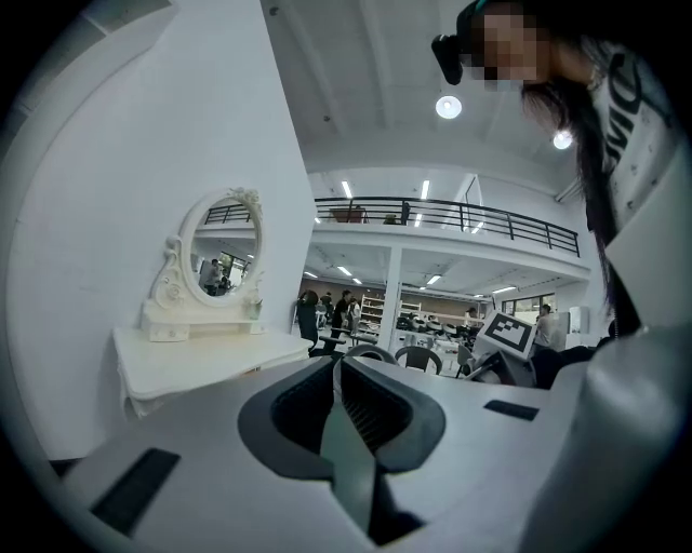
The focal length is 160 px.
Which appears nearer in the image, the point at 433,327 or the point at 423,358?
the point at 423,358

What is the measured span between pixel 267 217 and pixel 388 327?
266.0 centimetres

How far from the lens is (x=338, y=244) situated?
3.648m

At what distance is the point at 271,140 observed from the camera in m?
0.899

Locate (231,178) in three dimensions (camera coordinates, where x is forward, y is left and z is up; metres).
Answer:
(0.702, 0.599, 0.528)

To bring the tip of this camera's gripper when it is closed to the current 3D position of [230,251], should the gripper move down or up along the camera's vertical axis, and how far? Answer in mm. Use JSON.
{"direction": "up", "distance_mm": 201}

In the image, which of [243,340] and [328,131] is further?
[328,131]

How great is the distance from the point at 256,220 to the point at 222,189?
30.1cm

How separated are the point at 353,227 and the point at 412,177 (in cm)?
266.5

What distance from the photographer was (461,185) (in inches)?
151.93

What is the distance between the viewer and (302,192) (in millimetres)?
1413

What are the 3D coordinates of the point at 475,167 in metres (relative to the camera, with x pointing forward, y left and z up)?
(3.125, -3.478, 2.871)

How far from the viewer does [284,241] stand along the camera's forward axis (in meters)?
1.262

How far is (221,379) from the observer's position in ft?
1.217

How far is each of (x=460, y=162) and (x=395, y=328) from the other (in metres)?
4.477

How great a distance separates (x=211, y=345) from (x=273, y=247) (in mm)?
758

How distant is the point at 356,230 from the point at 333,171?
2404mm

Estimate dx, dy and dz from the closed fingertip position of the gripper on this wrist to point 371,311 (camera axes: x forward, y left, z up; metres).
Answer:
(5.752, -1.027, -1.241)

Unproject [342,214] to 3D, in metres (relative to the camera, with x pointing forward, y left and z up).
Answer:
(3.819, 0.024, 1.514)

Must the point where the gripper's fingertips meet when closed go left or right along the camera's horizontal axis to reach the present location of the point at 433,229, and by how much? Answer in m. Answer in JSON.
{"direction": "right", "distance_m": 1.791}

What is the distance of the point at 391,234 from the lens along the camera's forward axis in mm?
3194

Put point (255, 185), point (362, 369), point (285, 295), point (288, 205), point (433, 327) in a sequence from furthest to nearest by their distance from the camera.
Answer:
point (433, 327) > point (285, 295) > point (288, 205) > point (255, 185) > point (362, 369)

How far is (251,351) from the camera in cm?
64.7

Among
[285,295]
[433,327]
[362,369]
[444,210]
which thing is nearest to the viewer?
[362,369]

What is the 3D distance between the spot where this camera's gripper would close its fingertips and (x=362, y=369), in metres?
0.025

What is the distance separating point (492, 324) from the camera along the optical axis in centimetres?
15.9

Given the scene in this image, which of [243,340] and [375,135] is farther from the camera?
[375,135]
